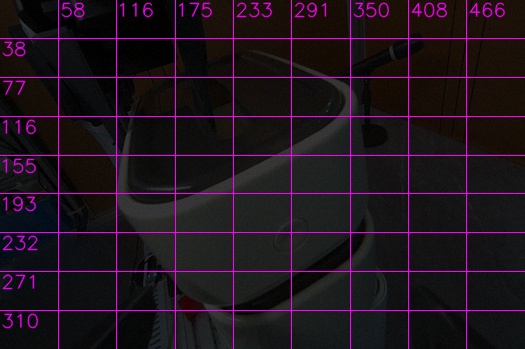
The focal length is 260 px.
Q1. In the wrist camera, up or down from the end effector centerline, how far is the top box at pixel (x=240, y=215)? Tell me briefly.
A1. About 2.5 centimetres up.

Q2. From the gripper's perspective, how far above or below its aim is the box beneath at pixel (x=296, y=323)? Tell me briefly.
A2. 5.5 centimetres down.

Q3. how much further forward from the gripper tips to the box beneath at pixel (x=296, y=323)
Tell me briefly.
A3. The box beneath at pixel (x=296, y=323): 2.6 centimetres.

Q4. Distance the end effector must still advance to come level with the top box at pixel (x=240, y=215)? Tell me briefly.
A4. Around 1.4 centimetres to go.

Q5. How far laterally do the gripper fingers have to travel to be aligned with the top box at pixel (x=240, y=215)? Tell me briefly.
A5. Maybe 1.6 centimetres left.

